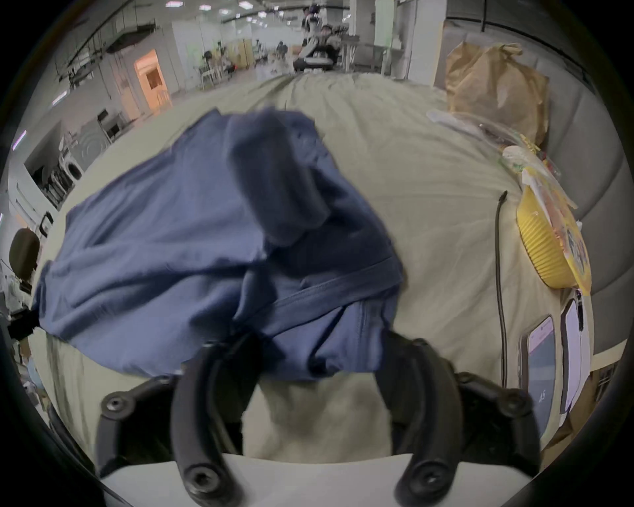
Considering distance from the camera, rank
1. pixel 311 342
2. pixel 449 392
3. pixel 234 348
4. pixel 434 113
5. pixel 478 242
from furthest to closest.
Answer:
pixel 434 113 > pixel 478 242 > pixel 311 342 > pixel 234 348 > pixel 449 392

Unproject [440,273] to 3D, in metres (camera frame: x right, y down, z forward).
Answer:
(0.091, 0.014, 0.119)

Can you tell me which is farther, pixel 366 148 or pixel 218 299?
pixel 366 148

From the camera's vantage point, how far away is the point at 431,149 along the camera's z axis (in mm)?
197

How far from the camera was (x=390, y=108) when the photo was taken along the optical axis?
0.266 m

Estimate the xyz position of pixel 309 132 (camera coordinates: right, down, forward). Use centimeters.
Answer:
(-1.0, -15.2, 20.2)

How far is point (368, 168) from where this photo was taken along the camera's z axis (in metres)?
0.173

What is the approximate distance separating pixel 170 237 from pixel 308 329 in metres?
0.142

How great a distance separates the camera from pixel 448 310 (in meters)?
0.106

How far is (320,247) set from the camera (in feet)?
0.394

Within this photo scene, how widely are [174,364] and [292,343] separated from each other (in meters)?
0.089

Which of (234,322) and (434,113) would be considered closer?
(234,322)

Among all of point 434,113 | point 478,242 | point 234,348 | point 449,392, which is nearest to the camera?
point 449,392

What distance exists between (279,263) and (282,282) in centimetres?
1.2

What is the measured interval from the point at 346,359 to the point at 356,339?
0.013 metres

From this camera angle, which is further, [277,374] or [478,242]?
[478,242]

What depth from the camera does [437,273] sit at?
4.71 inches

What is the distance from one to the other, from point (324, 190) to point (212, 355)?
0.131 m

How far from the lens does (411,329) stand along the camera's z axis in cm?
10.2

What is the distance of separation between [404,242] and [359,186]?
0.065 m

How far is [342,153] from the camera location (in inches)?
7.29

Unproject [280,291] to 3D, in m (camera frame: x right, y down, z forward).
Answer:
(-0.023, 0.023, 0.114)

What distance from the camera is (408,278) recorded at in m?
0.119
